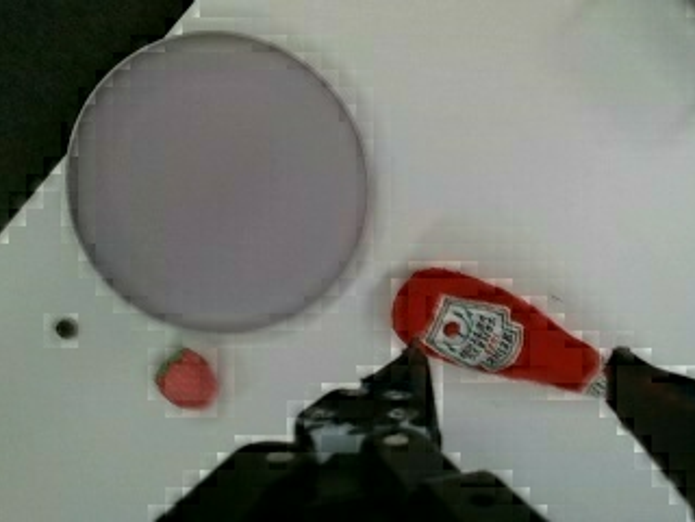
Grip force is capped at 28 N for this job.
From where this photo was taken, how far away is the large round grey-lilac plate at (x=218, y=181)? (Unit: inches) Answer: Roughly 20.0 in.
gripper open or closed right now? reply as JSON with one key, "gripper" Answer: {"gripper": "open"}
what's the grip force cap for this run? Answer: The grip force is capped at 28 N.
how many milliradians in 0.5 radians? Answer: 0.5 radians is 500 milliradians.
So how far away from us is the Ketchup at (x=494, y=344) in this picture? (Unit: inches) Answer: Roughly 19.4 in.
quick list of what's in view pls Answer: A round grey-lilac plate, a strawberry, a red ketchup bottle, a small dark round spot and the black gripper, on a white surface.
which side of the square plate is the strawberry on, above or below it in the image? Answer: The plate is round, not square, and the strawberry is below it in the image.
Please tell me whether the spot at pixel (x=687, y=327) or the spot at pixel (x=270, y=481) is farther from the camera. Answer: The spot at pixel (x=687, y=327).
